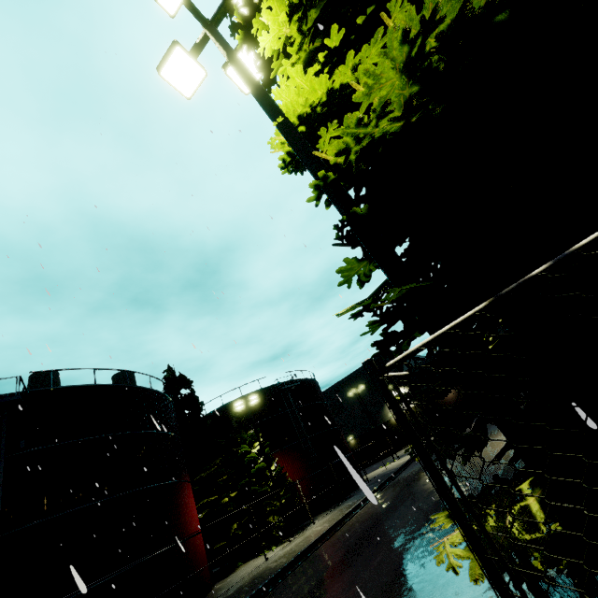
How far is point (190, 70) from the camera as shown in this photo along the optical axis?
18.9 feet

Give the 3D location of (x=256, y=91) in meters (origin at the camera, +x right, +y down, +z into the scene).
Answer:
(-0.59, -2.87, 4.13)

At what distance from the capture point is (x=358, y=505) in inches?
777

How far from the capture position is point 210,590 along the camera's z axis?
17828mm

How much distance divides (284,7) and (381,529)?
54.6 feet

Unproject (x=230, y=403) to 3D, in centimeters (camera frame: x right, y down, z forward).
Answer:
(-707, 1072, 3077)

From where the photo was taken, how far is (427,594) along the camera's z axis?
6254mm

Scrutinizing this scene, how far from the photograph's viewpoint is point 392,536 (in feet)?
35.8

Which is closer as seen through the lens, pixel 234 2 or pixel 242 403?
pixel 234 2

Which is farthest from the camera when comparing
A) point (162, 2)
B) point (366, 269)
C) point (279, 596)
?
point (279, 596)

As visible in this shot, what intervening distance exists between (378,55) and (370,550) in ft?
45.4

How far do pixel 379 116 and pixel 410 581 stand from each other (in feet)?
31.8

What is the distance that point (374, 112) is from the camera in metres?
2.43

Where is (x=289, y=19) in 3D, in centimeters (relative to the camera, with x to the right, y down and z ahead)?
(-15, -425, 454)

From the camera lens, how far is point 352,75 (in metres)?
4.04

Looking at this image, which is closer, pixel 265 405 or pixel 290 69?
pixel 290 69

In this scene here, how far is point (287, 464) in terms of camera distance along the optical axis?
28.0 metres

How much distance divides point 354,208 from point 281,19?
12.9 ft

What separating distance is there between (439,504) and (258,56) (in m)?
15.6

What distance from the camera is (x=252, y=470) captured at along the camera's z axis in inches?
922

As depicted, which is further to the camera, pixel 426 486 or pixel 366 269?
pixel 426 486

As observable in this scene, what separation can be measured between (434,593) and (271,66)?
1087cm

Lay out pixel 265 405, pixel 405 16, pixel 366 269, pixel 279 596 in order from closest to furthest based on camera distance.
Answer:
pixel 405 16, pixel 366 269, pixel 279 596, pixel 265 405
